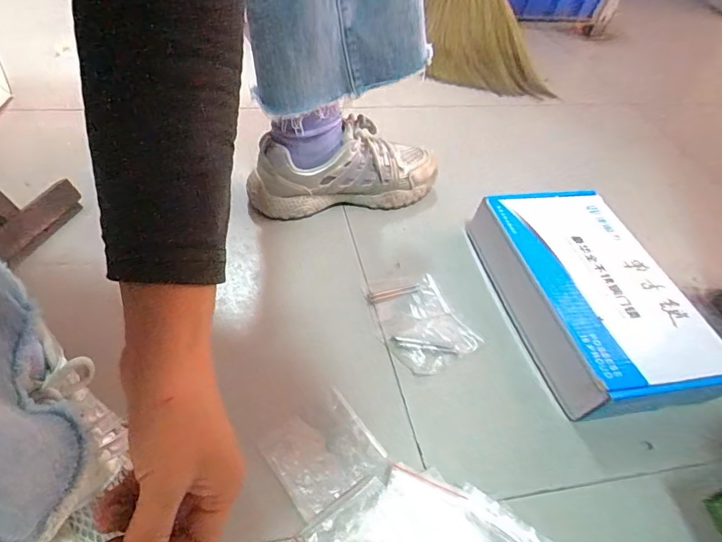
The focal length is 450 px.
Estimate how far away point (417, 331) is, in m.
0.459
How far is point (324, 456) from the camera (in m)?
0.358
